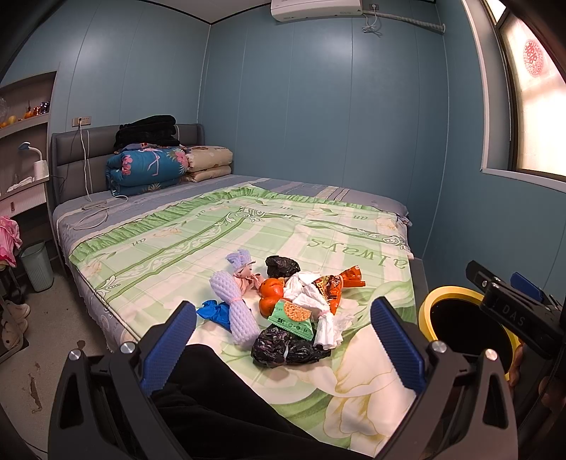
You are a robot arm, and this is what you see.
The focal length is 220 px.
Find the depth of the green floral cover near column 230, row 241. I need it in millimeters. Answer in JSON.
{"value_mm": 725}
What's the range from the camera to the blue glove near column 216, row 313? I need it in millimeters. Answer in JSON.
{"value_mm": 361}
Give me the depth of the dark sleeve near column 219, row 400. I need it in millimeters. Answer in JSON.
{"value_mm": 218}
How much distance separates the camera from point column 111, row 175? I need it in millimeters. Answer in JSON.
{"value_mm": 1279}
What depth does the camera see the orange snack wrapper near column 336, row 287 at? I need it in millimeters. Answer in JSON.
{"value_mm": 450}
